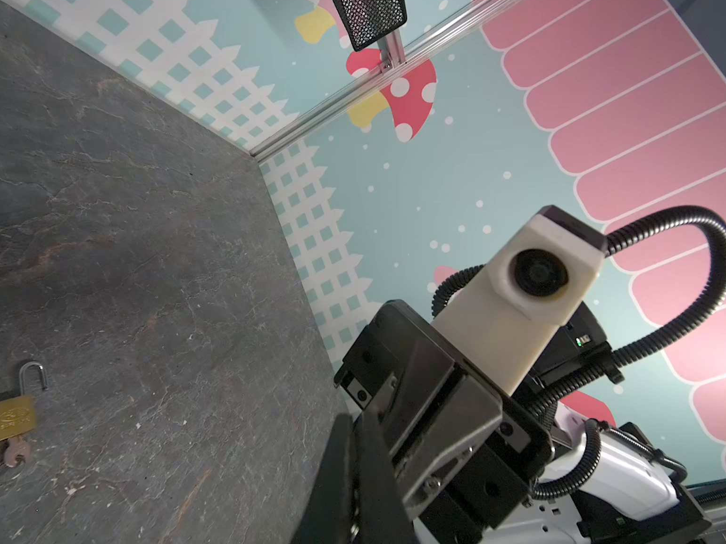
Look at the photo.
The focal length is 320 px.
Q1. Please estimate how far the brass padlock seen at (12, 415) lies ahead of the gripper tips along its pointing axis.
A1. ~9.3 cm.

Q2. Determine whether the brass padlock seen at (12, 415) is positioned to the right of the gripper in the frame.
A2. No.

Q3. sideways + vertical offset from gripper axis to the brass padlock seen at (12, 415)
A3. Left 23.9 cm and down 11.0 cm.

